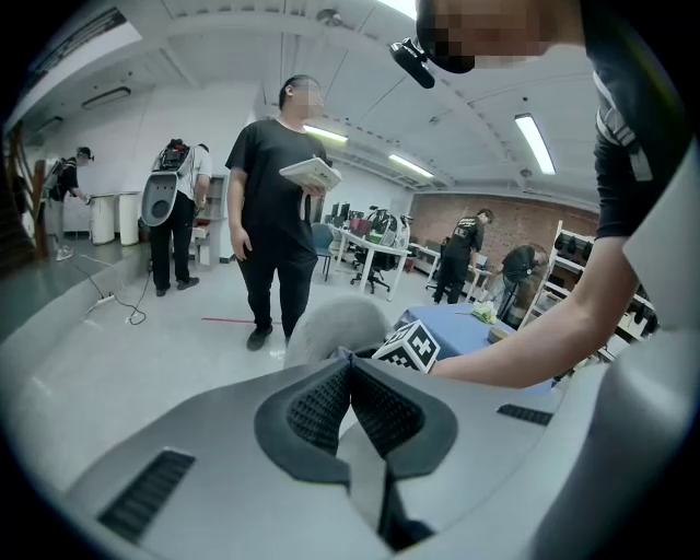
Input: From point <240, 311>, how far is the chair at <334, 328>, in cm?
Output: roughly 148.5 cm
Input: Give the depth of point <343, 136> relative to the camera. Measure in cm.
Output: roughly 249.1 cm
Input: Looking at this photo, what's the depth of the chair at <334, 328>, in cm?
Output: roughly 34.2 cm
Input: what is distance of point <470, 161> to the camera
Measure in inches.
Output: roughly 103.9 in
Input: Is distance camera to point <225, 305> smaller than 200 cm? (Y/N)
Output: Y
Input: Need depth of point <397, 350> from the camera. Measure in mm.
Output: roughly 245 mm
